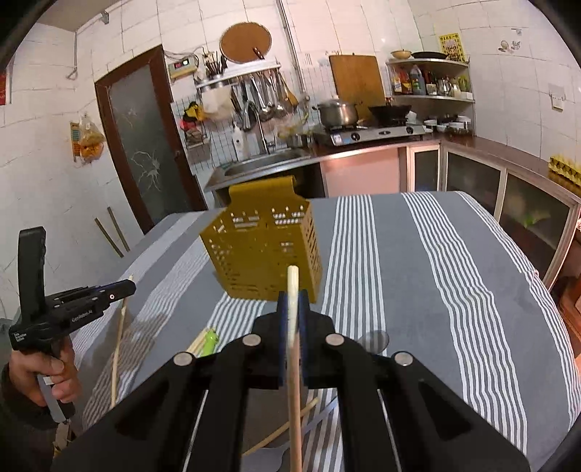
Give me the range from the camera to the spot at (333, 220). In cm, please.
around 50.3 centimeters
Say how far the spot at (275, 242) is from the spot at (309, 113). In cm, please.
around 150.2 centimeters
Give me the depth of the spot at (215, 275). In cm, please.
around 42.0 centimeters
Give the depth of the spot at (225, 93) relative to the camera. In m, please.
around 1.179 meters
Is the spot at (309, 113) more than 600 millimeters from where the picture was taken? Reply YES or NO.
YES
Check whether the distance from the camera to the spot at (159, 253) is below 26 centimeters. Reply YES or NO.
NO
